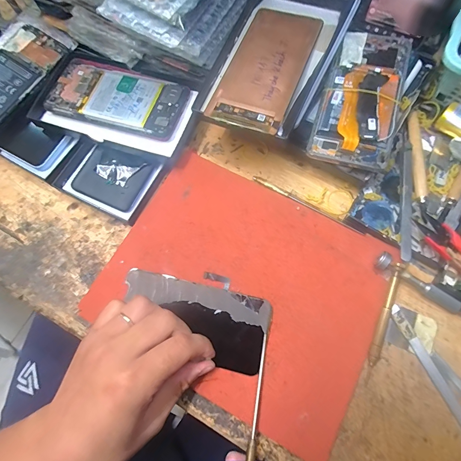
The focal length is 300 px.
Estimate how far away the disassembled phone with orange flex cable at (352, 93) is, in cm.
31.0
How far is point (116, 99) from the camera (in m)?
0.342
